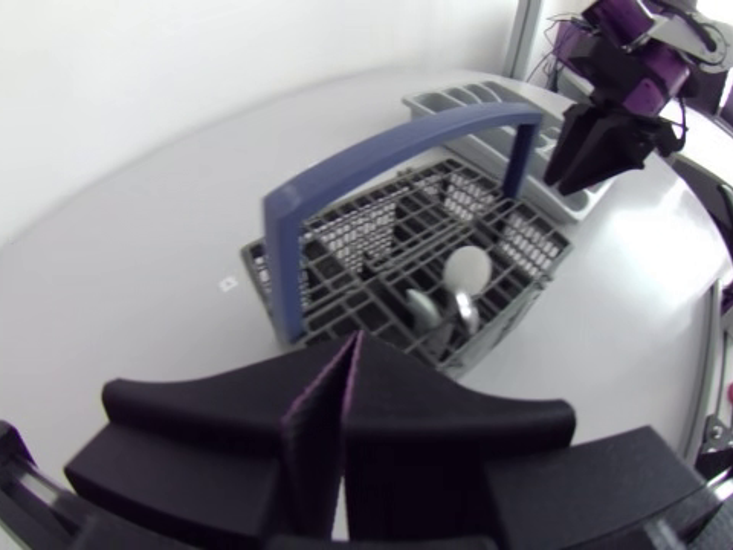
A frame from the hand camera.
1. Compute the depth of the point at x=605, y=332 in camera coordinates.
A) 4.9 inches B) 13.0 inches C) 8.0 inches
B) 13.0 inches
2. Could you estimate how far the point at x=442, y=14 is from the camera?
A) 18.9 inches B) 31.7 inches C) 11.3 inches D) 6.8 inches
B) 31.7 inches
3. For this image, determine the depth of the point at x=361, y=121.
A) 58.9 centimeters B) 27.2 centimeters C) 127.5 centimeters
A) 58.9 centimeters
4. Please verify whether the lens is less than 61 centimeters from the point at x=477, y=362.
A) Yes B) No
A) Yes
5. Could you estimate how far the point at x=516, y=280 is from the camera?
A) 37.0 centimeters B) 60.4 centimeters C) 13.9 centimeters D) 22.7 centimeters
D) 22.7 centimeters
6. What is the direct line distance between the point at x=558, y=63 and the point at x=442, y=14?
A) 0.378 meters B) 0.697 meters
B) 0.697 meters
